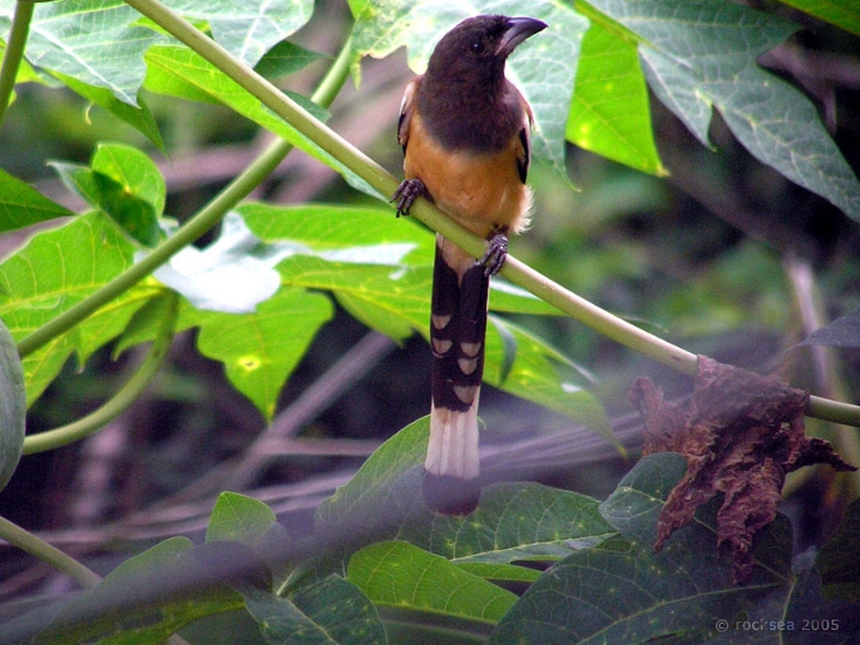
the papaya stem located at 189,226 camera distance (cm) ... 121.7
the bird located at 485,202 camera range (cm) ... 145.7
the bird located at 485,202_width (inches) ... 4.7
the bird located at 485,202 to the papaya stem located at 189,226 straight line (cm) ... 34.9
